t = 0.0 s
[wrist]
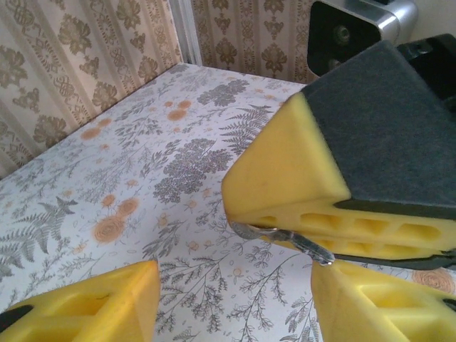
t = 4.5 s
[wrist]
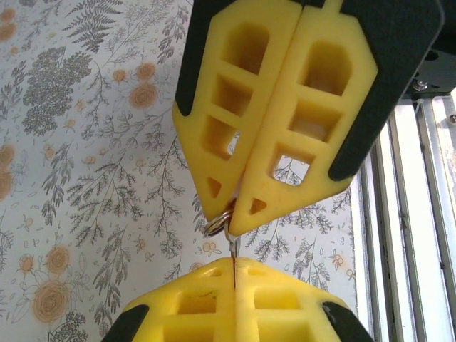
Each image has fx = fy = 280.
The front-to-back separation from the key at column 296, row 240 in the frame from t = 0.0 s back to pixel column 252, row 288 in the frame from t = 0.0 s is 22.6 centimeters.
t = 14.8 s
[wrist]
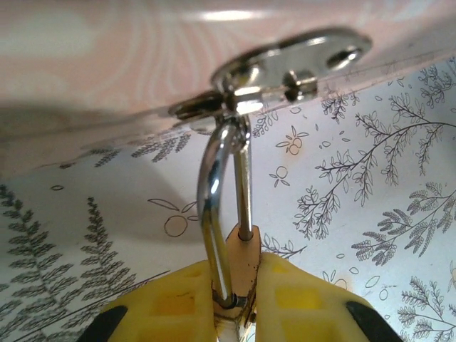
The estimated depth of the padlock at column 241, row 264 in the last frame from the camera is 8.2 centimeters.
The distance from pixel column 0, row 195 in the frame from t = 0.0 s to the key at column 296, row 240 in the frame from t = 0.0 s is 56.3 centimeters.
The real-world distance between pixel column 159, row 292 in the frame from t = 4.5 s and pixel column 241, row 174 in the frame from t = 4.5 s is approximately 3.7 centimeters.
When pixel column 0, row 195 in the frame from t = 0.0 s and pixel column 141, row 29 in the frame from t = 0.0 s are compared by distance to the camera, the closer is pixel column 0, row 195 in the frame from t = 0.0 s.
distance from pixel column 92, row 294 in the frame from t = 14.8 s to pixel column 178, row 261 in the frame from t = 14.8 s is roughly 2.9 centimeters
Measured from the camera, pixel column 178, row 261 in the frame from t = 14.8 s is 10.2 centimeters away.
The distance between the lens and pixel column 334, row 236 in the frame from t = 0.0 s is 7.9 centimeters.
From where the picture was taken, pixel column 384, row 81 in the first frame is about 7.4 centimeters away.
